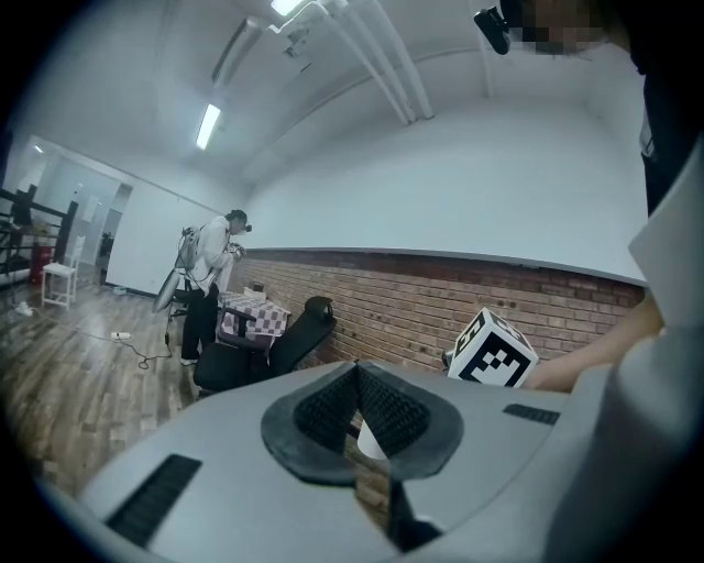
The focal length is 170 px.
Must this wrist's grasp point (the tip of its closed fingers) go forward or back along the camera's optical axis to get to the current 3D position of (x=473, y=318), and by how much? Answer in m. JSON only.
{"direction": "forward", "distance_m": 0.700}

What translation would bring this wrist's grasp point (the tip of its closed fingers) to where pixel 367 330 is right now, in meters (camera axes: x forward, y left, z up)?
(1.052, -0.096, -0.316)

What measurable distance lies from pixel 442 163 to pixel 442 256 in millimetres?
690

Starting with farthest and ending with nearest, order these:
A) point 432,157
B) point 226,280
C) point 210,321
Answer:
point 226,280 > point 210,321 > point 432,157

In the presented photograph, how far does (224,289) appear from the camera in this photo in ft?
10.56

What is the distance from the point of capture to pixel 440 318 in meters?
0.91

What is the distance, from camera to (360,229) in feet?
4.06

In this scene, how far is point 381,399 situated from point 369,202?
134.6cm

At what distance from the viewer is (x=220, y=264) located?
120.8cm

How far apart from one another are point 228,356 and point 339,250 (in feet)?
3.76

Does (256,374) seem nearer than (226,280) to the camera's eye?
Yes

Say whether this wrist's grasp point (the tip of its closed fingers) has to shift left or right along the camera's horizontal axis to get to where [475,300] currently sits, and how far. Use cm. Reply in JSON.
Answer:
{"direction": "right", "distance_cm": 68.8}

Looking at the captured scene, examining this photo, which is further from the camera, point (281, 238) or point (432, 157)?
point (281, 238)

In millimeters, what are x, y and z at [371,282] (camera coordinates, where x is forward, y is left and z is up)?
(1236, -133, -22)

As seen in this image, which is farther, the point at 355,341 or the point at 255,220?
the point at 255,220

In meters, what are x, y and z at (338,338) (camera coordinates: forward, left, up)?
(1.285, 0.122, -0.474)

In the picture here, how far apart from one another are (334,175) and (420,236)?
121.3 cm

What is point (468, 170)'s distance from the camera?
0.84 meters

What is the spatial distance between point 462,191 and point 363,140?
1.28 m

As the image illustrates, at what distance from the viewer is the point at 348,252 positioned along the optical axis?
1.43m

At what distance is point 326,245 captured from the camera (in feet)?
4.63

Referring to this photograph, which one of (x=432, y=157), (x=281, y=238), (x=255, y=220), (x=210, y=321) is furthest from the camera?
(x=255, y=220)

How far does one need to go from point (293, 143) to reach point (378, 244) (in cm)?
240.6

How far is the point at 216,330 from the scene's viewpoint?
1.25 metres

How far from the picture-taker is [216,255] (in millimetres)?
1159

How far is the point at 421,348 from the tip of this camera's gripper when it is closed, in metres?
0.99

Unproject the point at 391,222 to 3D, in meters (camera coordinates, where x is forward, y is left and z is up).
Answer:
(1.096, -0.257, 0.388)
